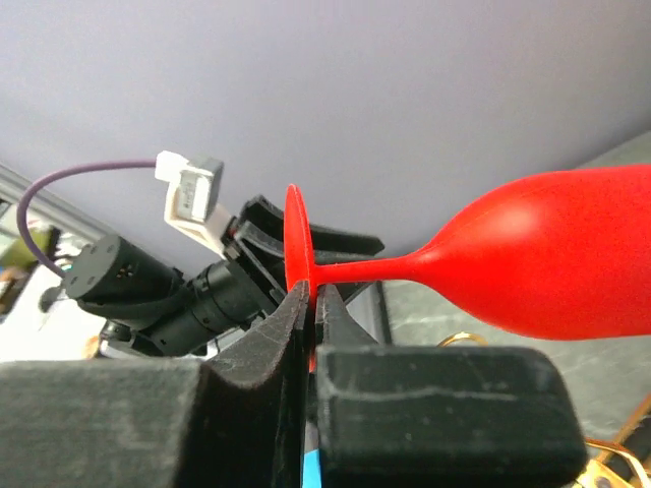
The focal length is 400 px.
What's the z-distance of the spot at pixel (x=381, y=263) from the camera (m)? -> 0.169 metres
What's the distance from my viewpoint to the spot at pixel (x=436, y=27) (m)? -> 0.498 metres
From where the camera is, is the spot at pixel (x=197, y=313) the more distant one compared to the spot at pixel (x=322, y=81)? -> no
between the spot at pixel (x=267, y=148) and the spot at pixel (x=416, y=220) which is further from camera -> the spot at pixel (x=416, y=220)
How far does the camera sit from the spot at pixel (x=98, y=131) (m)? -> 0.565 metres
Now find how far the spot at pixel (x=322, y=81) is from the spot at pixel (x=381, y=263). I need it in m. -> 0.434 metres
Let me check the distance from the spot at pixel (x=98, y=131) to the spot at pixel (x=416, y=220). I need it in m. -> 0.529 metres
